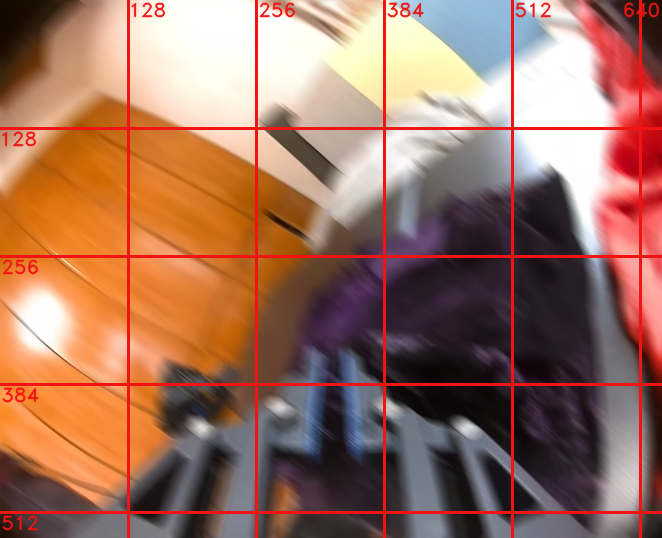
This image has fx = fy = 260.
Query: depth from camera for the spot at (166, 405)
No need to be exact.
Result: Approximately 30 cm.
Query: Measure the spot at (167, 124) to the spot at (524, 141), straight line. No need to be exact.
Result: Approximately 183 cm.
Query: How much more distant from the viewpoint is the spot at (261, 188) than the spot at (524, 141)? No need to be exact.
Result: Approximately 122 cm.
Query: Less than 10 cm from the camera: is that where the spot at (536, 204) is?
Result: No.
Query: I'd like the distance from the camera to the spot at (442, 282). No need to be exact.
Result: Approximately 23 cm.
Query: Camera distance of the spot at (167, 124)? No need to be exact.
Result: Approximately 114 cm.
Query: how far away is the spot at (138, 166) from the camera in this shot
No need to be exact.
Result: Approximately 102 cm.
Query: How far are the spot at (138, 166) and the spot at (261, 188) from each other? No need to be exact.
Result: Approximately 79 cm.
